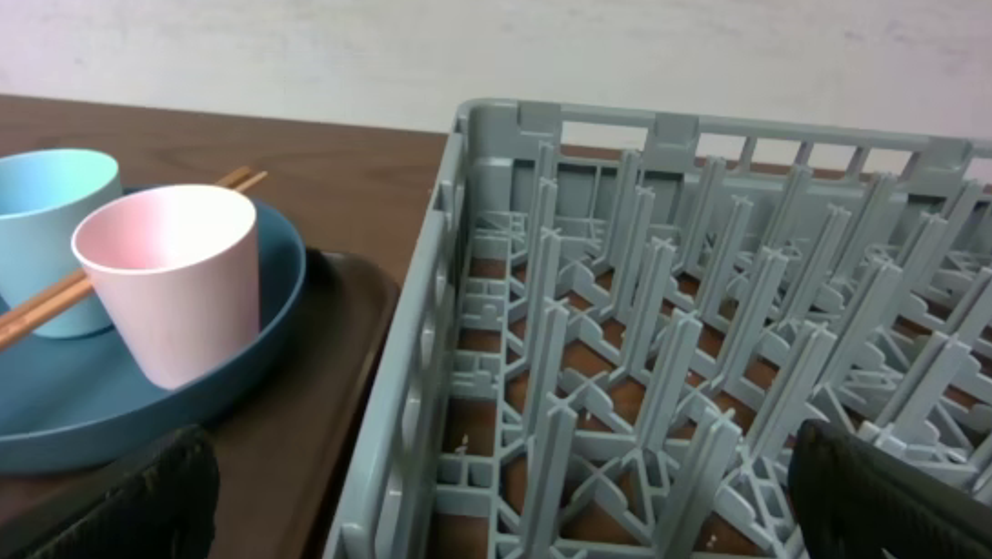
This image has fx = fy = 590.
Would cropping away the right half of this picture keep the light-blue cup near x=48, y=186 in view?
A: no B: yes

B: yes

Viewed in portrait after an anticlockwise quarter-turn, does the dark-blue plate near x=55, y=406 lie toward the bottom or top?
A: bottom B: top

A: bottom

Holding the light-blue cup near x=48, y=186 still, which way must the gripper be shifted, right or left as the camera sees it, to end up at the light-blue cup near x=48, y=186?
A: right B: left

B: left

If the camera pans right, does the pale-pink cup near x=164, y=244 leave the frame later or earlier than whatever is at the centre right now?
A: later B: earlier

B: earlier

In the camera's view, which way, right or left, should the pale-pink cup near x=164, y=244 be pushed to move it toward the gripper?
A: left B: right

B: right

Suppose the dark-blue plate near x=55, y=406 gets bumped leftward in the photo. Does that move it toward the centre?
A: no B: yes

A: no

